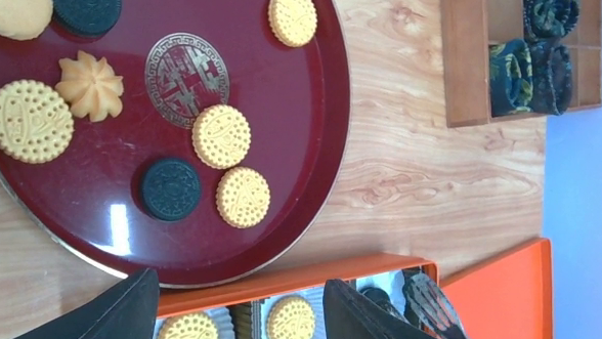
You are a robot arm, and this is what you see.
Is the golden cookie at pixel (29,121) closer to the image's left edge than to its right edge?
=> yes
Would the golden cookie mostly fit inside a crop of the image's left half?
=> yes
